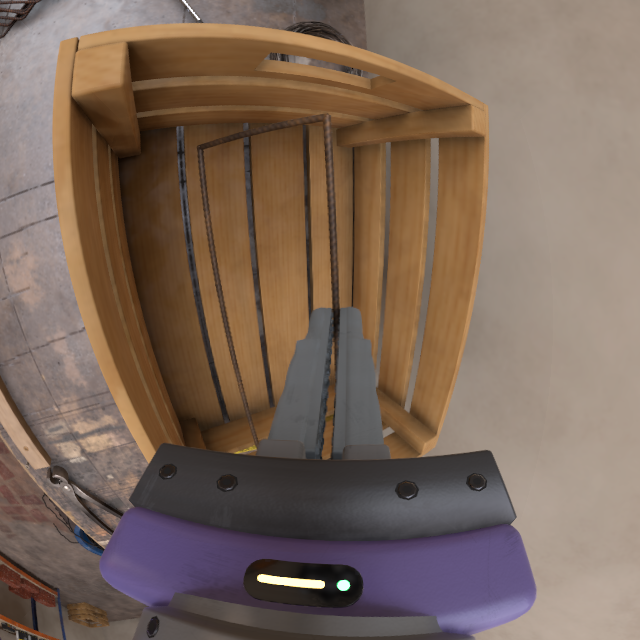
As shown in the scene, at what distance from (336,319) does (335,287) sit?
19 millimetres

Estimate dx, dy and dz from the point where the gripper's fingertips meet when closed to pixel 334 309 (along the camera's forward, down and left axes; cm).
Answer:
(-0.6, -0.6, 0.1)

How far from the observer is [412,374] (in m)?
0.57

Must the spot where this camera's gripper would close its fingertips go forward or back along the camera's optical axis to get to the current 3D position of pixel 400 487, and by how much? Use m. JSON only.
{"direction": "back", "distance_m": 0.117}

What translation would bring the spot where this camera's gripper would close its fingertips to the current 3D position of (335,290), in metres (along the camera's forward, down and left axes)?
(-0.011, -0.016, 0.001)

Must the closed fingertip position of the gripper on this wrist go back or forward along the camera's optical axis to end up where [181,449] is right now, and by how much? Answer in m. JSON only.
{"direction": "back", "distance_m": 0.106}

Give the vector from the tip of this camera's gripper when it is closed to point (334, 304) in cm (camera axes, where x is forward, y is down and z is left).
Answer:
(-0.7, -0.9, 0.2)

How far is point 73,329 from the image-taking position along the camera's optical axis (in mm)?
259

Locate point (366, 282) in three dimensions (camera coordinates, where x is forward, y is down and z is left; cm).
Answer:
(39.7, -5.1, -6.3)

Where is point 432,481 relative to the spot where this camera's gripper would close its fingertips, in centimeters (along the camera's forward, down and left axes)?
(-11.7, 3.2, -1.4)

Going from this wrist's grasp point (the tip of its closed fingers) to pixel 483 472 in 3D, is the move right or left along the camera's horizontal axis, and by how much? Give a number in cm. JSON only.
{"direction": "right", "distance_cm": 2.5}

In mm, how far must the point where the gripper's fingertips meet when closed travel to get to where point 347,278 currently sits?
264

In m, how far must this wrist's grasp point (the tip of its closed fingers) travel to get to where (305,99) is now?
0.19

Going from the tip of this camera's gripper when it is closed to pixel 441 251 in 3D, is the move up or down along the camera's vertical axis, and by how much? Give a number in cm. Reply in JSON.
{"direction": "up", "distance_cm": 6.9}

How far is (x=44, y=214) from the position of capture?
20.0cm

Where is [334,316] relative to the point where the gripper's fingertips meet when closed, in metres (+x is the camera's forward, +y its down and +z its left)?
(-0.004, -0.002, 0.001)

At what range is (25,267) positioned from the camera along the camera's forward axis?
0.670 feet

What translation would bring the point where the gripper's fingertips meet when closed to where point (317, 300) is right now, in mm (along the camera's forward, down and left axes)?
(242, -28, 13)
